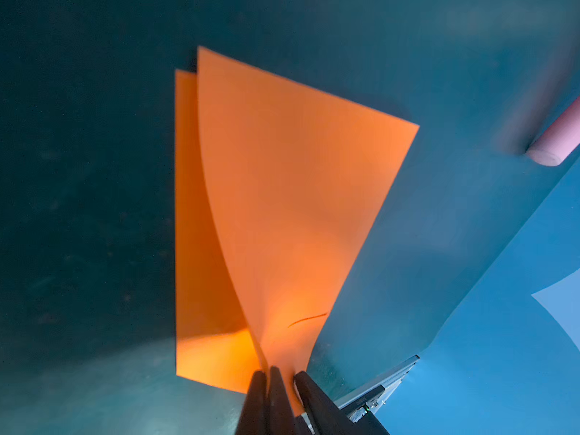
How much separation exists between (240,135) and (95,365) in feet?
0.271

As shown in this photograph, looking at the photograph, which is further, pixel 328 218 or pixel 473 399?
pixel 473 399

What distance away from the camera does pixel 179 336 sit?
0.087 metres

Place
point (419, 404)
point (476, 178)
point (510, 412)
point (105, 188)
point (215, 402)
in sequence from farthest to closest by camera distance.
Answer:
point (419, 404) → point (510, 412) → point (476, 178) → point (215, 402) → point (105, 188)

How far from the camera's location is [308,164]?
0.279ft

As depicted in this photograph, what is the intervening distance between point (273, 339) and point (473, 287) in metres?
0.577

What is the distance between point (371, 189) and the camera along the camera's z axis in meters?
0.116

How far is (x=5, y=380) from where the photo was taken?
0.056 metres

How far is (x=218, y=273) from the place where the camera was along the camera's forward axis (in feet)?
0.271

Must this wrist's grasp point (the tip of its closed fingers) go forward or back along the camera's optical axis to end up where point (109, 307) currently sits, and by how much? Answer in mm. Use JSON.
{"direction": "back", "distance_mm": 25}

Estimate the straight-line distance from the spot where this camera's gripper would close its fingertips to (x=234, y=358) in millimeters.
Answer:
30

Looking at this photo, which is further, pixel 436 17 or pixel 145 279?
pixel 436 17

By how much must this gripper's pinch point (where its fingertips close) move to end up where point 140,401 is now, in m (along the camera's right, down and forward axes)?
(-0.052, 0.015, 0.001)

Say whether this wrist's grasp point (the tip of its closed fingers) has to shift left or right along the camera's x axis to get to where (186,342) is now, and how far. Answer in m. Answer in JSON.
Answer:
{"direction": "left", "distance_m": 0.031}

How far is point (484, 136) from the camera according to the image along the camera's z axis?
6.70 inches

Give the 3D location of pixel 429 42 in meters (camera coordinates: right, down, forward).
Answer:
(0.049, -0.058, 0.097)

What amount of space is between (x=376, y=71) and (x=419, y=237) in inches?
5.38

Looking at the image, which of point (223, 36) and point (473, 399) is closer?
point (223, 36)

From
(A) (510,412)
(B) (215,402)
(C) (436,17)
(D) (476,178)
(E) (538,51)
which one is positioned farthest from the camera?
(A) (510,412)

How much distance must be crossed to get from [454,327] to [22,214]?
68.7 centimetres

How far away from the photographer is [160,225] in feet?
0.211

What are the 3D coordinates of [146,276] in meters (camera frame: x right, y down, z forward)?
(-0.043, 0.017, 0.068)

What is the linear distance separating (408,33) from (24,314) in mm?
135

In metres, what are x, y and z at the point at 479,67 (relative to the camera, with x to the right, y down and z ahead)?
(0.085, -0.063, 0.126)

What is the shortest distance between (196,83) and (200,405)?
14.1cm

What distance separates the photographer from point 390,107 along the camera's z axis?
100 millimetres

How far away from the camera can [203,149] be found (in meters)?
0.061
